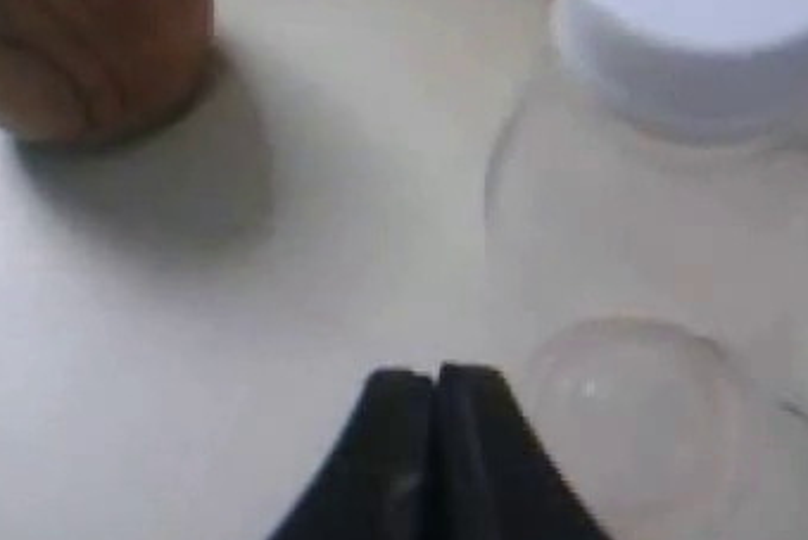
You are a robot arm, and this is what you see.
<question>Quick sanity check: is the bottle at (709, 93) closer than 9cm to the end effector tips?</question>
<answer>Yes</answer>
